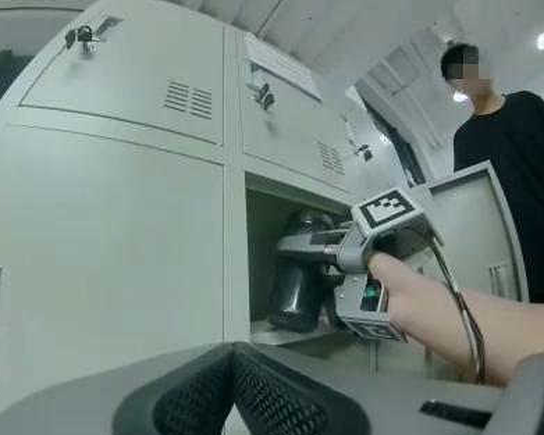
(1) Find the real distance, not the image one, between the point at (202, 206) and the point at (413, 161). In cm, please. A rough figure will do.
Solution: 543
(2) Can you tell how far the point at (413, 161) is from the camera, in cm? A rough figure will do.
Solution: 438
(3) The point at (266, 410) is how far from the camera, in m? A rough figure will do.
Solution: 0.07
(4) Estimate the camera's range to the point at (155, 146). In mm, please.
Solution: 215
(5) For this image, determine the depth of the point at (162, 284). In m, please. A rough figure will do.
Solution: 0.17
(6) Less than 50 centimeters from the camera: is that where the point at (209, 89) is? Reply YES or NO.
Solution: YES
